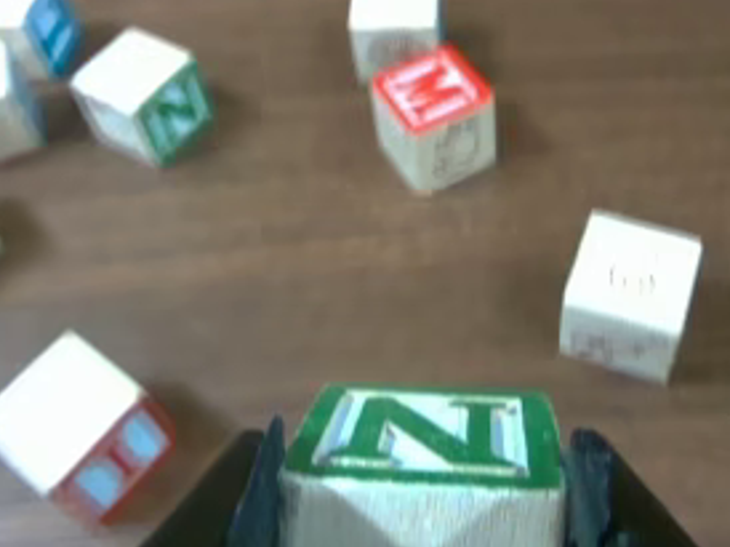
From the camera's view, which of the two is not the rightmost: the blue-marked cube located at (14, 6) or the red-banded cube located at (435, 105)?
the blue-marked cube
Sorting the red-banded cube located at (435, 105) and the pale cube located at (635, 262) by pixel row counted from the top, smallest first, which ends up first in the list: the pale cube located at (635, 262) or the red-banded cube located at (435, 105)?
the red-banded cube
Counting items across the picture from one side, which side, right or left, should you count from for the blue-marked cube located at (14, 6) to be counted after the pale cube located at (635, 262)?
right
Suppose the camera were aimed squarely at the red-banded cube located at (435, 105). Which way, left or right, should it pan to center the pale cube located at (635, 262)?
right
